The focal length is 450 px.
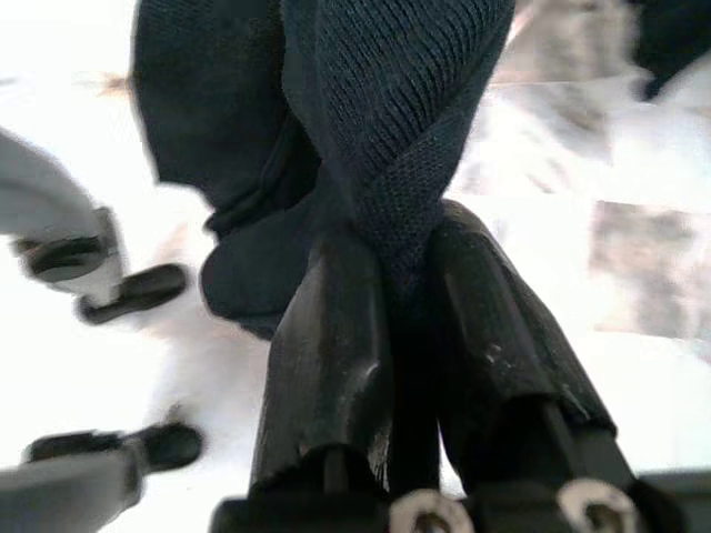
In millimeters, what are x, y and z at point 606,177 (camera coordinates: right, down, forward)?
(570, -189, 1007)

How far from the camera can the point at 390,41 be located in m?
0.063

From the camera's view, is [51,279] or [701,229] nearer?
[51,279]

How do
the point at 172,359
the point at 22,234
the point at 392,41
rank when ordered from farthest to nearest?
the point at 172,359 > the point at 22,234 > the point at 392,41

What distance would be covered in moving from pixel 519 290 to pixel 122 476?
0.477m

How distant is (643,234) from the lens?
976 mm

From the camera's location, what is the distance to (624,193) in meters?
1.001

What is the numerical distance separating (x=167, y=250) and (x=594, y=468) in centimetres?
84.6

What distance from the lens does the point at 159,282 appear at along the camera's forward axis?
0.772 m

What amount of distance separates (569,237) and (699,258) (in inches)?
12.20

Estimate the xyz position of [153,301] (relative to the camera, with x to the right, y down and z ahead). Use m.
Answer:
(-0.350, 0.072, 0.766)

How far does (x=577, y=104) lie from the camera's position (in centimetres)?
105.9

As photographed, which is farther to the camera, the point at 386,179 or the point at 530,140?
the point at 530,140

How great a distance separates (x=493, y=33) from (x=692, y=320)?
1.118 metres

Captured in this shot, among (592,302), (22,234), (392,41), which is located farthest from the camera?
(592,302)

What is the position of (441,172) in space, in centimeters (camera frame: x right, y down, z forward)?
(1.3, -1.4, 6.9)

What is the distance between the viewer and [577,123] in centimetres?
104.1

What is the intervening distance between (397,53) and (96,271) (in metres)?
0.538

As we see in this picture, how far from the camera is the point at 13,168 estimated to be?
0.344 meters

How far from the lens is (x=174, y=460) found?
68.6 centimetres

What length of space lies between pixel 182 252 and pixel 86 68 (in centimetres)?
47.7

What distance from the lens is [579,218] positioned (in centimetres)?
96.4

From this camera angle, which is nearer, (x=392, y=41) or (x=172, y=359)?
(x=392, y=41)
